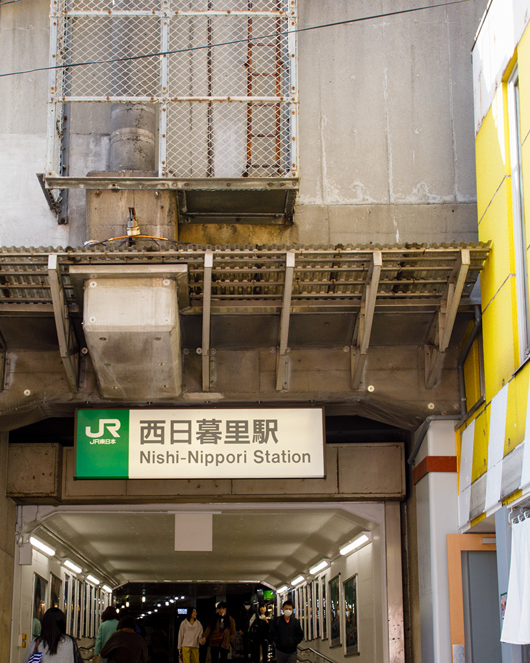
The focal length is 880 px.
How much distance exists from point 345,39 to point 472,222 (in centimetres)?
240

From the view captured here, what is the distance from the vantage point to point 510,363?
6872mm

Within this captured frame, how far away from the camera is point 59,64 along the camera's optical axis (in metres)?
8.32

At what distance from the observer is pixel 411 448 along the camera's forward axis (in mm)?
9703

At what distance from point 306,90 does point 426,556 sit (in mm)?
4926

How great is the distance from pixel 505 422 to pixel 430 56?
4491mm

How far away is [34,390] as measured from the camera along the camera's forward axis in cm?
850

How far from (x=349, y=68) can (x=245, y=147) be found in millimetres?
1460

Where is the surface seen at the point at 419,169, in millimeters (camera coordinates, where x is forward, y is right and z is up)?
(9248, 1573, 1651)

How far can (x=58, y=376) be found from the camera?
8.58m

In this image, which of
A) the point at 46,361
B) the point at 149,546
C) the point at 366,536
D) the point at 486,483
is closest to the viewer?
the point at 486,483

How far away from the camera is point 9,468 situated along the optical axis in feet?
32.7

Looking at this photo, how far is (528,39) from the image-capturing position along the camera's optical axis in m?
6.71

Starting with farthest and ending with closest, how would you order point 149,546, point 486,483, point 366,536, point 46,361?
point 149,546, point 366,536, point 46,361, point 486,483

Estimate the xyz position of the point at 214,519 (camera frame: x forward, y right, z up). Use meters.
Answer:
(13.17, -0.76, -2.84)

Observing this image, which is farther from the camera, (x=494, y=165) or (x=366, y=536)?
(x=366, y=536)

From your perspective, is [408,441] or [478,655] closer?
[478,655]

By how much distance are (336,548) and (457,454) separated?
5756 mm

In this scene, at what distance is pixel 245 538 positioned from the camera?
14.9 m

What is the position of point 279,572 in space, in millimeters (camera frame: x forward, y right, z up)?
(20704, 352, -5735)

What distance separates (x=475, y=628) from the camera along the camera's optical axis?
7.79 metres

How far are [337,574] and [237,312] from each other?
23.4 feet
